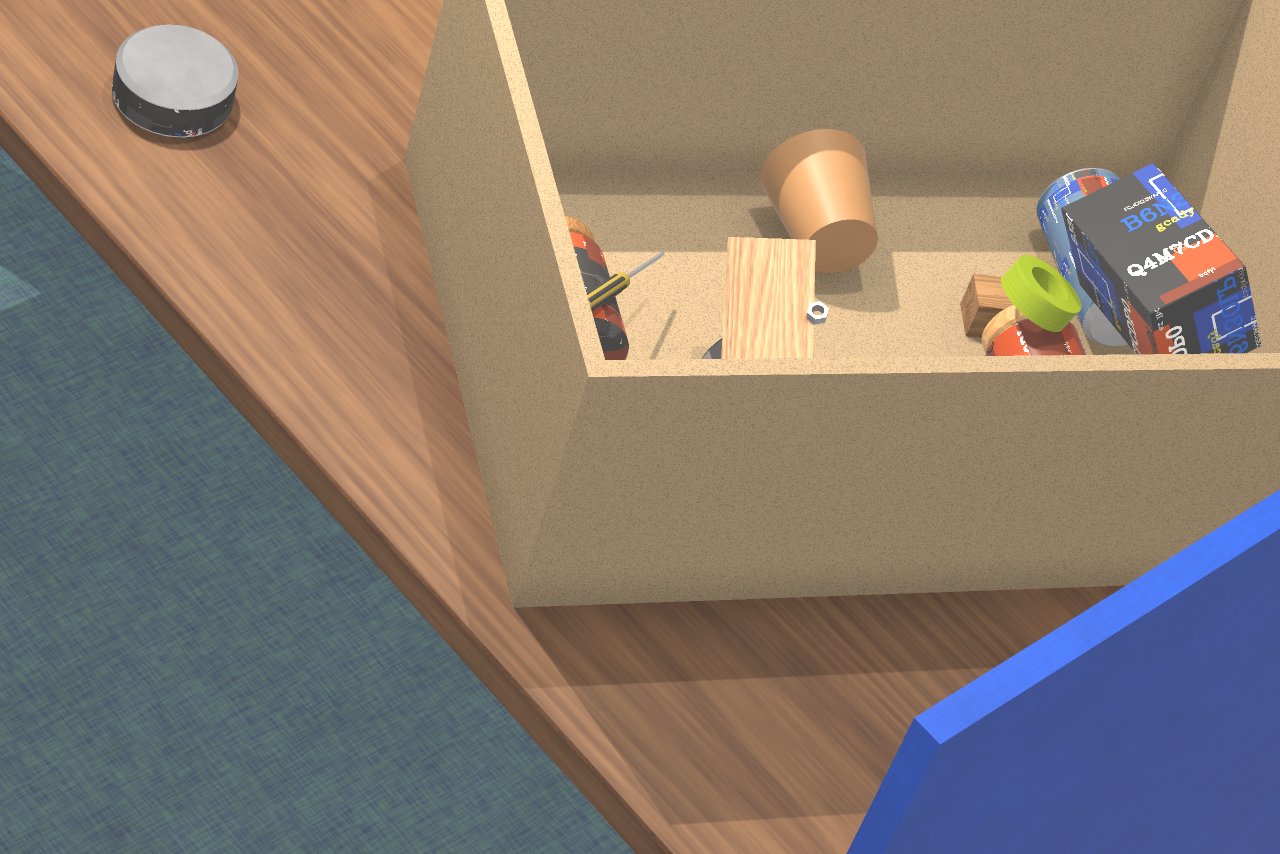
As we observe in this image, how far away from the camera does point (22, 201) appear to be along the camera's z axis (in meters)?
3.137

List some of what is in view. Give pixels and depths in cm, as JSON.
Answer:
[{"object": "screwdriver", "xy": [614, 285], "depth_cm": 210.6}, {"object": "cup", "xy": [824, 196], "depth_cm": 223.2}]

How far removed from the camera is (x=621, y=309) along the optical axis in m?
2.207

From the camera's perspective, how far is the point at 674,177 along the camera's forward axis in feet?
7.571

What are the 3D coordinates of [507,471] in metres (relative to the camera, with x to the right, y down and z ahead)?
(-0.084, 0.028, 2.022)

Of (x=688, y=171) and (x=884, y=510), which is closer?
(x=884, y=510)

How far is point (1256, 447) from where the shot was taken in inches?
81.05

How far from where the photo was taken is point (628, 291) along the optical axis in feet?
7.284

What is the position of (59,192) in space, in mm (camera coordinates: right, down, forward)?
(-396, -160, 2177)

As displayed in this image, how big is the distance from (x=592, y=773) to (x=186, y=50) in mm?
622

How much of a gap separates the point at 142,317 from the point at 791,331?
1.156 meters

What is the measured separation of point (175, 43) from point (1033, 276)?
61.8cm

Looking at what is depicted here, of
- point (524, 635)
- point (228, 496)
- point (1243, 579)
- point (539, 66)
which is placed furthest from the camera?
point (228, 496)

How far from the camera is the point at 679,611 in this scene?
204.5 centimetres

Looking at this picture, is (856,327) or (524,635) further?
(856,327)

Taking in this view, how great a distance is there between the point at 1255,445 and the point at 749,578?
337 mm

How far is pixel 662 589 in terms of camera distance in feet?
6.678

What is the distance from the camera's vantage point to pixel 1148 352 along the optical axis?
215.3 centimetres
